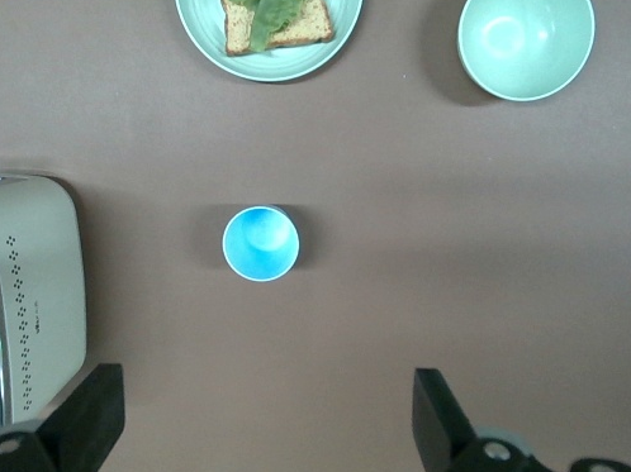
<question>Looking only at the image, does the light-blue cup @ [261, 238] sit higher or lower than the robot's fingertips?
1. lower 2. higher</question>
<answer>2. higher</answer>
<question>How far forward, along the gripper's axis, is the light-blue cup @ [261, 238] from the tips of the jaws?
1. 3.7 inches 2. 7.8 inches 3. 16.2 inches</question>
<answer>3. 16.2 inches</answer>
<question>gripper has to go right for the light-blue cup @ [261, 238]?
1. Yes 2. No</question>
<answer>2. No</answer>
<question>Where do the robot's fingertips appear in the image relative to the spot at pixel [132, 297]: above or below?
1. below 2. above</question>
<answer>1. below</answer>
